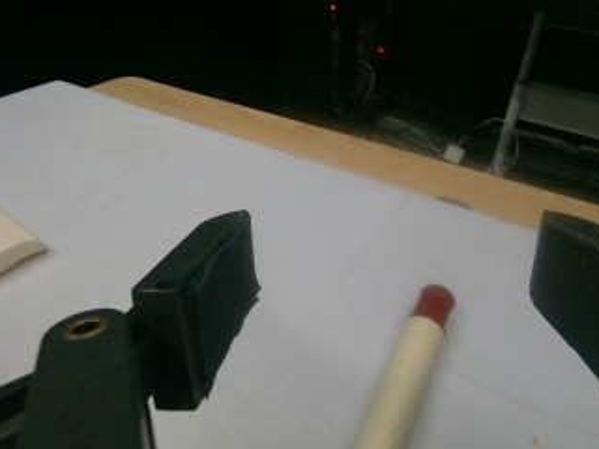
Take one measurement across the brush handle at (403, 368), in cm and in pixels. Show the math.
Actual size ≈ 2.1 cm
Endpoints: (388, 363), (428, 378)
Apparent size = √((428 − 388)² + (378 − 363)²) = 43 px
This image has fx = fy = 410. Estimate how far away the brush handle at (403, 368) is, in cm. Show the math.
Distance = focal length × actual size / apparent size = 410 × 2.1 / 43 = 20.0 cm
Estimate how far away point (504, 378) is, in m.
0.222
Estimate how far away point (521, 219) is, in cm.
36.4
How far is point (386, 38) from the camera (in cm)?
186.8
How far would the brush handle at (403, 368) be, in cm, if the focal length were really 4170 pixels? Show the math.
Distance = focal length × actual size / apparent size = 4170 × 2.1 / 43 = 203.7 cm
